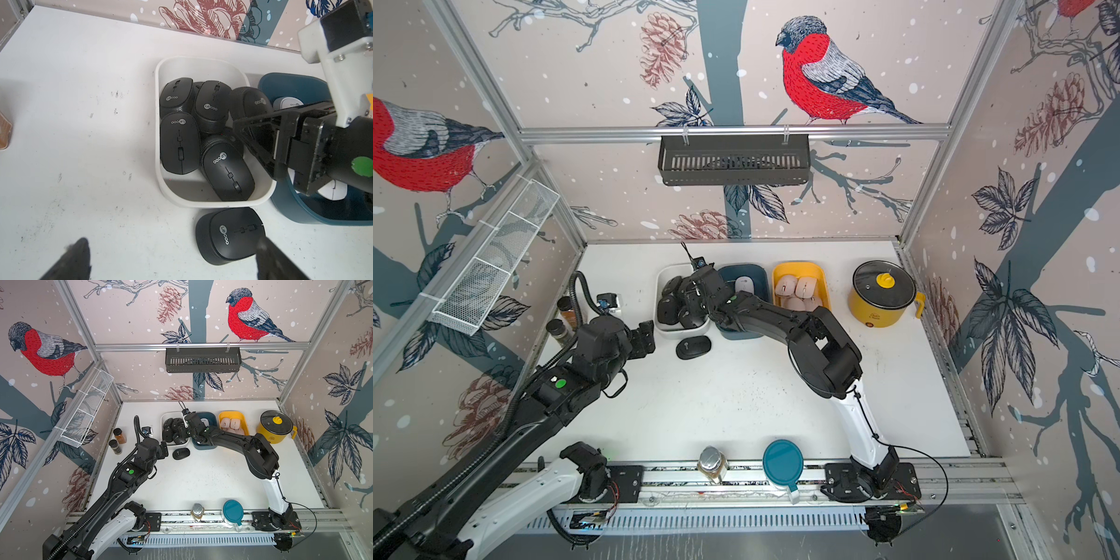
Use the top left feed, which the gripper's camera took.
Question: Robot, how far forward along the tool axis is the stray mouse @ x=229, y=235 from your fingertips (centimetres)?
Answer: Around 10.8 centimetres.

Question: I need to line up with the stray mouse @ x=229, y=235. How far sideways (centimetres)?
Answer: Right by 7.3 centimetres.

